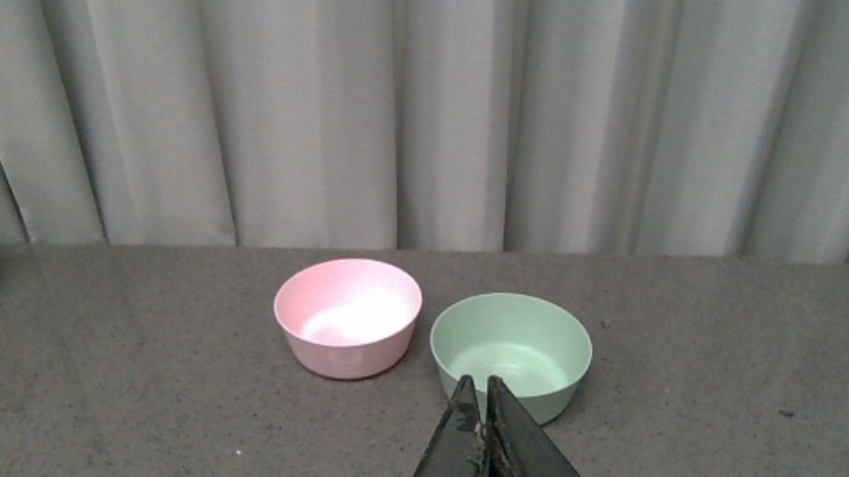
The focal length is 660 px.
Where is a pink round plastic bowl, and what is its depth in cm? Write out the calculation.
Pixel: (347, 311)
Endpoints: (290, 346), (417, 283)
Size in pixels = √((417 - 290)² + (346 - 283)²) = 142 px
Actual size ≈ 11.9 cm
Depth = focal length · actual size / size in pixels = 660 · 11.9 / 142 = 55.3 cm
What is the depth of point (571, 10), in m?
0.596
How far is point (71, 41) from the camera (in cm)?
60.4
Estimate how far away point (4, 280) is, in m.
0.647
